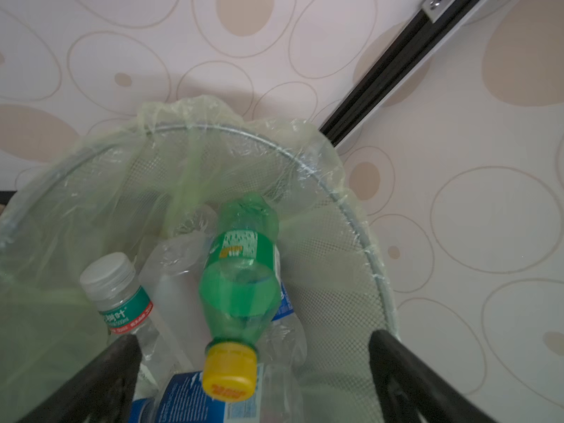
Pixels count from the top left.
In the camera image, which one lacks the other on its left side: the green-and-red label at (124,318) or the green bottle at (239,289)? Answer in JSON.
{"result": "the green-and-red label"}
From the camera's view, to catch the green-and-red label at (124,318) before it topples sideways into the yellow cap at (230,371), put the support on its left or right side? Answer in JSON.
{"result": "right"}
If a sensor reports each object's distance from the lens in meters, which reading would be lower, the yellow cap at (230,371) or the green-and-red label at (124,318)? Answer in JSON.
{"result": "the yellow cap"}
